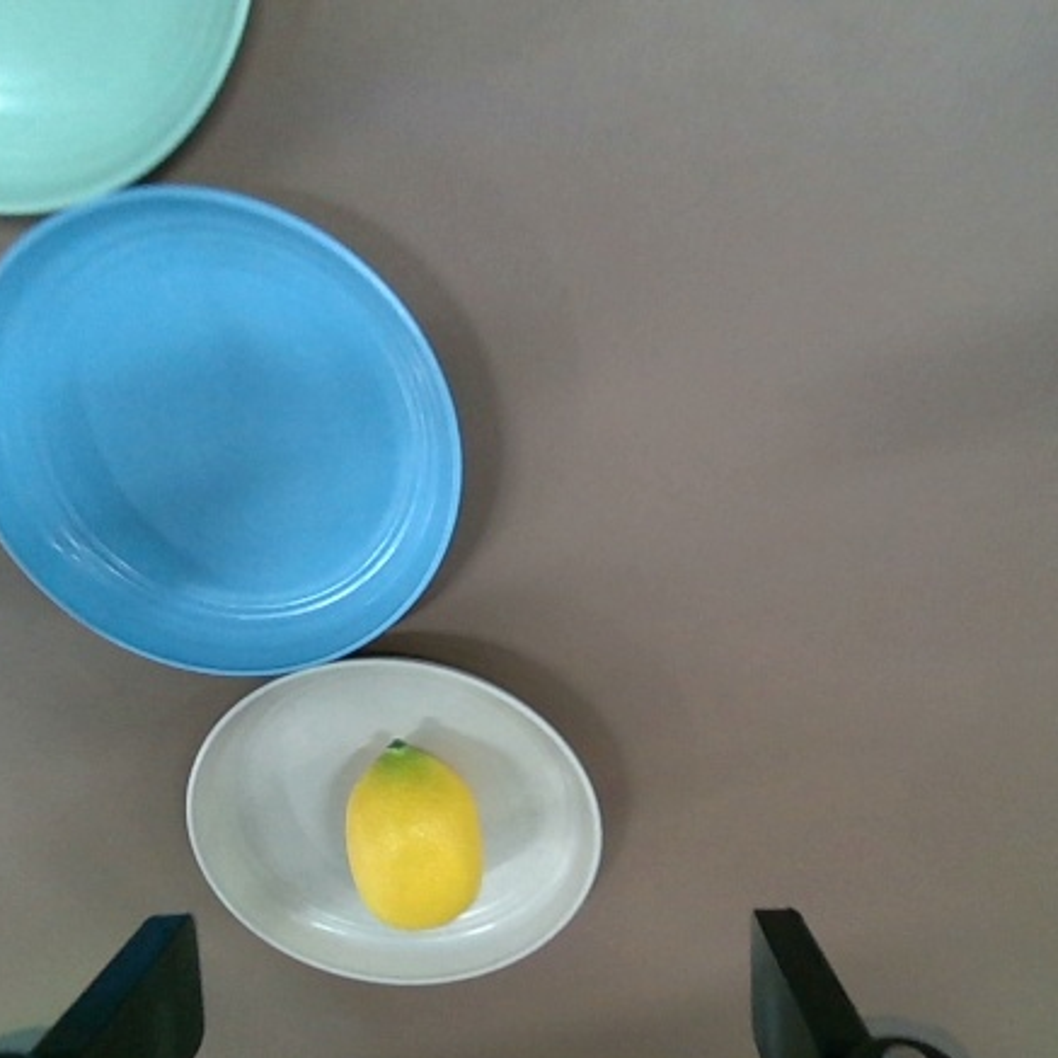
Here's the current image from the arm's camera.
Could you tell me whether the lemon would fit into a gap 0.086 metres wide? -> yes
